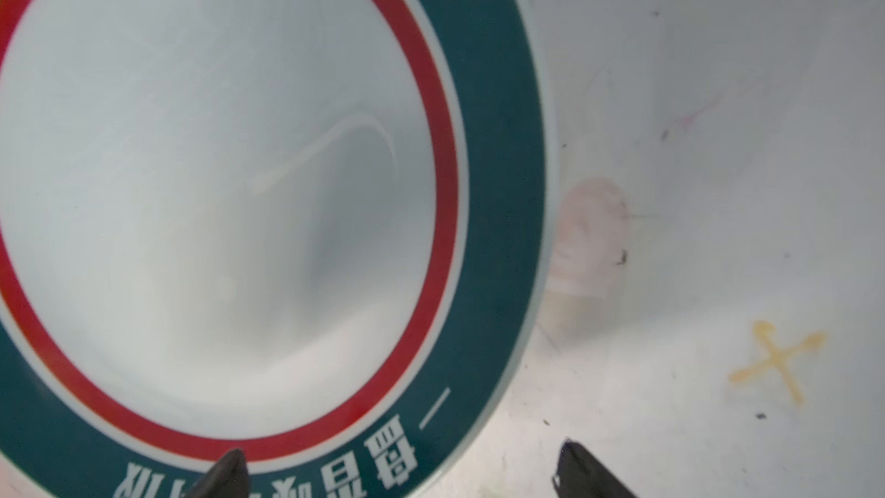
Which vertical line of a 3x3 composition grid lies farther from the orange cross @ (x=778, y=361): left or right?
(1) left
(2) right
-> 1
If the gripper is at the image centre, which way, right or left, must it move in the image to reach the orange cross @ (x=778, y=361)?
(1) right
(2) left
-> 1
